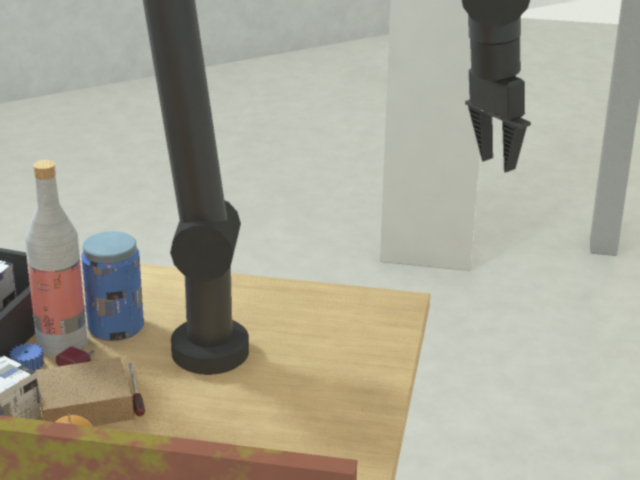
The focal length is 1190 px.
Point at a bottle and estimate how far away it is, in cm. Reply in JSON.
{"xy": [54, 269], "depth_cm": 173.0}
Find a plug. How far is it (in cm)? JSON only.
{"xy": [73, 356], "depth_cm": 175.7}
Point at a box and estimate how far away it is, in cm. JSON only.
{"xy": [86, 392], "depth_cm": 164.8}
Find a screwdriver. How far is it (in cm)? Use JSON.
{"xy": [136, 396], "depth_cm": 168.8}
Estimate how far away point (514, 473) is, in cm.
274.9
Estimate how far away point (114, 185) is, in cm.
410.6
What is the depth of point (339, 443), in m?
1.621
